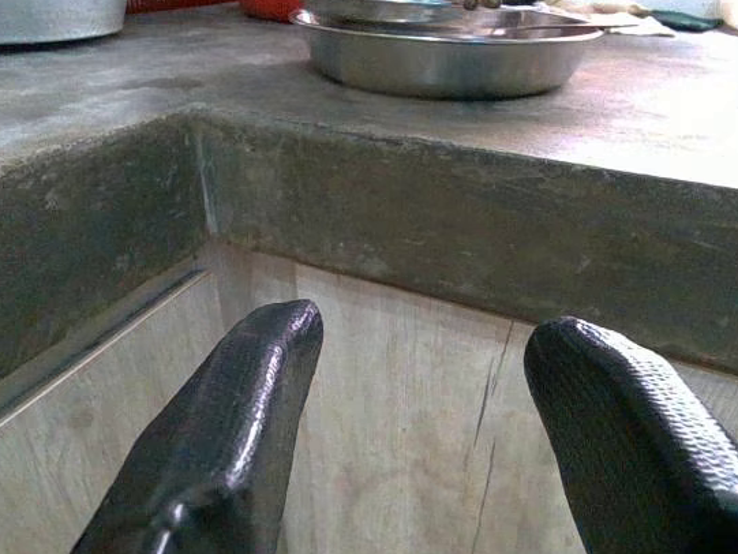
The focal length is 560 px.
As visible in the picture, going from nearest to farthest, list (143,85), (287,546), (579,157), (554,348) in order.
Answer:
(554,348) < (579,157) < (143,85) < (287,546)

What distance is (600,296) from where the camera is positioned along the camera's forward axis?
0.23m

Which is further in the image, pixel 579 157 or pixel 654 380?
pixel 579 157

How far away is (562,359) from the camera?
9.0 centimetres

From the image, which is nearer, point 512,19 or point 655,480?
point 655,480

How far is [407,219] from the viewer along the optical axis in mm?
249

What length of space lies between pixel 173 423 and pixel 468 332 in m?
0.24

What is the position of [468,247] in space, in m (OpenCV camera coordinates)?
(0.043, -0.013, 0.243)

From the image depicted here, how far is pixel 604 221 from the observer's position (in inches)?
8.31

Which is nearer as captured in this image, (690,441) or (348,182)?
(690,441)

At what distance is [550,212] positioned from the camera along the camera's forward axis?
0.22 m

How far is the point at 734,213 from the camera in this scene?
0.624 ft

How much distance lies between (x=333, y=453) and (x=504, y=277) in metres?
0.22

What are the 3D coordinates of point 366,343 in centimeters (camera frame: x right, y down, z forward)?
(-0.2, 3.9, 32.8)

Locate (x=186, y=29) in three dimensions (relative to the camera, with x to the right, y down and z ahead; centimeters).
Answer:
(-16.4, -22.1, 49.4)

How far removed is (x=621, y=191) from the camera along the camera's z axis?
20.3 centimetres

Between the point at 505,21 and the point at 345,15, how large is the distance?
0.267 feet

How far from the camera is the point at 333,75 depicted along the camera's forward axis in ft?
1.02

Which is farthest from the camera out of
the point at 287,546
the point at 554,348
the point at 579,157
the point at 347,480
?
the point at 287,546

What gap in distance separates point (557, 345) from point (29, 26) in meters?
0.43

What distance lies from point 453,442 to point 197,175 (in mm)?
217

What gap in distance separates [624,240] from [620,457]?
161mm

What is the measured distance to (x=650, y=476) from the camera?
0.06 m
